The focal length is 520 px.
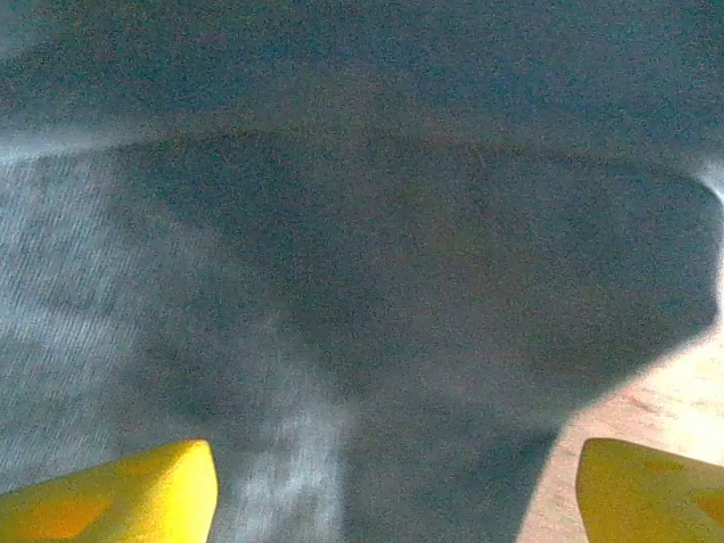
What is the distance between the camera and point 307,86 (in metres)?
0.11

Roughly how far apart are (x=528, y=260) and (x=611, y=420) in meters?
0.06

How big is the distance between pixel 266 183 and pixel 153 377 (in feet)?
0.18

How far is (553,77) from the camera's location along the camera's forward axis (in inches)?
4.43

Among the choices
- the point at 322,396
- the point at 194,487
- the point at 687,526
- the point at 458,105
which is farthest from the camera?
the point at 322,396

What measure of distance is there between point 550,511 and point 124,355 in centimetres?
12.3

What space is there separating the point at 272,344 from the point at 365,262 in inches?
1.22

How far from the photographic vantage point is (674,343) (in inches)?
5.12

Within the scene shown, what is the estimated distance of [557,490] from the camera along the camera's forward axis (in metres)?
0.14

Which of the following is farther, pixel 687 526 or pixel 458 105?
pixel 458 105

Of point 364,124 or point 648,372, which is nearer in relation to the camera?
point 364,124

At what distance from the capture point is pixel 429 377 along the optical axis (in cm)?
13.0

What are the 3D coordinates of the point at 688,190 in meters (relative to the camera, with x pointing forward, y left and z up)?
(0.118, -0.077, 0.019)

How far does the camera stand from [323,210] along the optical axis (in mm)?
120

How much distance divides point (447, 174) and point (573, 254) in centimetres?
3.5

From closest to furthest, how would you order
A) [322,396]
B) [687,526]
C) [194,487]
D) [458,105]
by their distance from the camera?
[687,526] → [194,487] → [458,105] → [322,396]

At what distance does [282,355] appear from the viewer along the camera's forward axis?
0.13 metres

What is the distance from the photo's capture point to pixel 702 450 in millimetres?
146

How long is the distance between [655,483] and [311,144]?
90mm

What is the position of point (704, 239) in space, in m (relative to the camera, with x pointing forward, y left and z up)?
(0.121, -0.083, 0.008)

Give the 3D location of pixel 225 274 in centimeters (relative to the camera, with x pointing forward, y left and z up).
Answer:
(12.6, 3.2, -0.1)

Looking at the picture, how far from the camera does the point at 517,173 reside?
11.5cm

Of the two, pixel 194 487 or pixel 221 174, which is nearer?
pixel 194 487
